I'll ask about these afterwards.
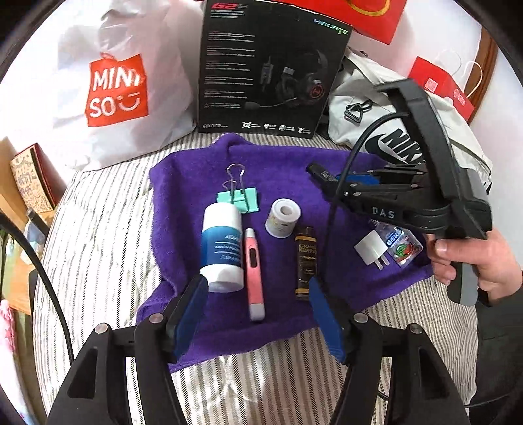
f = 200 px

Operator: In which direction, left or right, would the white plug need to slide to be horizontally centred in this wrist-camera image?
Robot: Left
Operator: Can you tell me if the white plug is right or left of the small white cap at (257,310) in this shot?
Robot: Right
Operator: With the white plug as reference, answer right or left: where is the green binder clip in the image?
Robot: Left
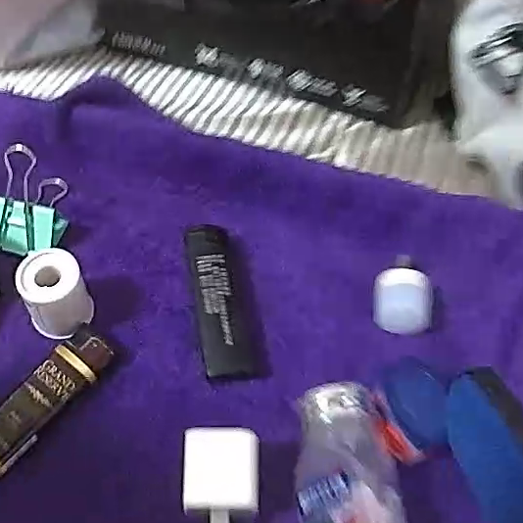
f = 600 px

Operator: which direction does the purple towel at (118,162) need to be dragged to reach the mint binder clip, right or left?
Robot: Left
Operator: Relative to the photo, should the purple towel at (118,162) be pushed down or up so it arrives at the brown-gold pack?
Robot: Down
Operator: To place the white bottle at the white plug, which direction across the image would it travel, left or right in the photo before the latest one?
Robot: Right
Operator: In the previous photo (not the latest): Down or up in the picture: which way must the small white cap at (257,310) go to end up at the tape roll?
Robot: Up
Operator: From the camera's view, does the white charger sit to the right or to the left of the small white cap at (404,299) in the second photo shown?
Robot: Left
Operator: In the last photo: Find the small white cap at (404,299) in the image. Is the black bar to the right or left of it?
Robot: Left
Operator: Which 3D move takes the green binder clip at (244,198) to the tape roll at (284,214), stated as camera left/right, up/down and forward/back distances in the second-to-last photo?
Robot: Right: 41 mm; down: 18 mm; back: 10 mm
